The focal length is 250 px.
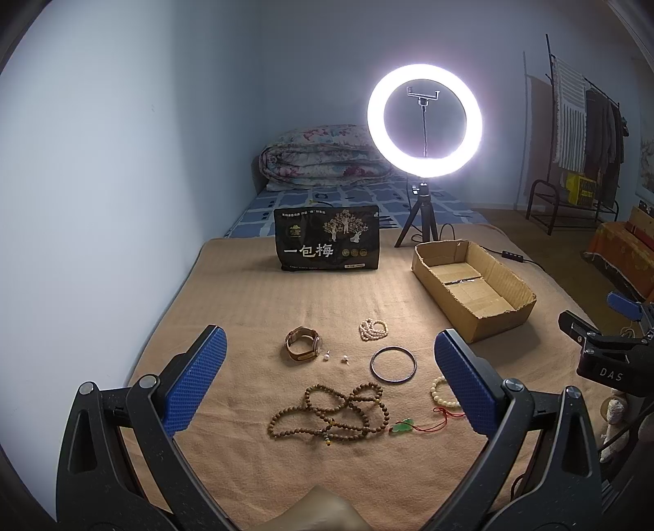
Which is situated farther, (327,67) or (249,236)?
(327,67)

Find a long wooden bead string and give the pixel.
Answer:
(331, 411)

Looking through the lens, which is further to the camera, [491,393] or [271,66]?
[271,66]

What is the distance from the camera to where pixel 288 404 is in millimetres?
301

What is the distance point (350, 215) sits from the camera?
0.543m

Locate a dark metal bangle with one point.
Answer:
[393, 364]

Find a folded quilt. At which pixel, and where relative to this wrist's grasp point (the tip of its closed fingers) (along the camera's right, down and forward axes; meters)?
[323,157], offset (-0.024, -0.546, 1.090)

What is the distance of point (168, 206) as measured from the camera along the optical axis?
20.03 inches

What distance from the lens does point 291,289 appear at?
531mm

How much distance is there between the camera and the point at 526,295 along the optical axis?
14.70 inches

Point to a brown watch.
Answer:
(303, 348)

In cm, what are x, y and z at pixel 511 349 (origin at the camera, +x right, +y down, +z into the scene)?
(32.0, 15.9, 33.2)

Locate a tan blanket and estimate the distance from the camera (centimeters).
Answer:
(245,294), 51.7 centimeters

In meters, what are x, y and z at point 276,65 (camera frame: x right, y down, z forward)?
(-0.340, -1.272, 1.285)

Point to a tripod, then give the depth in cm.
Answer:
(424, 123), 45.4 cm

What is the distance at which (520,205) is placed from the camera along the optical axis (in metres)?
1.860

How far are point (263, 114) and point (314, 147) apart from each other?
530mm

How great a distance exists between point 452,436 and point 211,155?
935 mm

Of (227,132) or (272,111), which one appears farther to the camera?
(272,111)

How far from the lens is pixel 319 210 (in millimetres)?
544

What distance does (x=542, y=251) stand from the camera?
4.027 ft

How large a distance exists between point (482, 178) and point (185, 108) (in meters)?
2.113

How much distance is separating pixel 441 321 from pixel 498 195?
2045 mm
